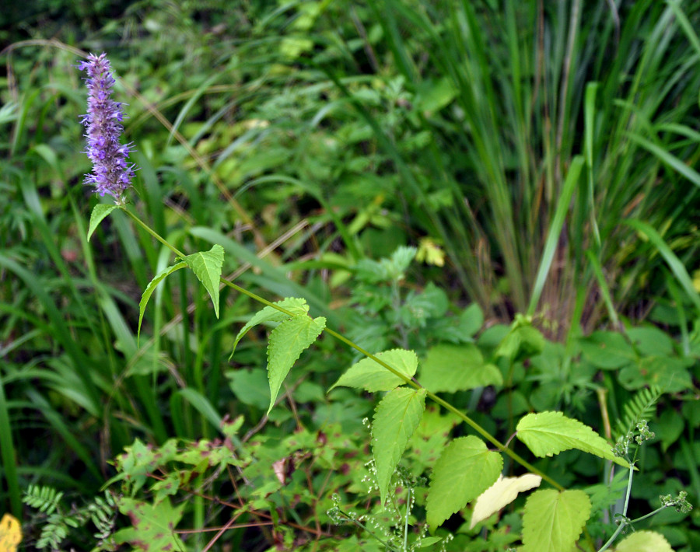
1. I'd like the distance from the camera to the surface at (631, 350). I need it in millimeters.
671mm
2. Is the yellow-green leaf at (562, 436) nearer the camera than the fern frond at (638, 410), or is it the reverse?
the yellow-green leaf
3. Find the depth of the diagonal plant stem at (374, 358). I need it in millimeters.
459mm
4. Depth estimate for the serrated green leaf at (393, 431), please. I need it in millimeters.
435mm
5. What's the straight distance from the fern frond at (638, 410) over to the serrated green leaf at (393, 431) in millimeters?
210mm
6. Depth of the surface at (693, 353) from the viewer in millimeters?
656mm
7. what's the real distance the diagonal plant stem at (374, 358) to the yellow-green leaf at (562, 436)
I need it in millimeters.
123mm
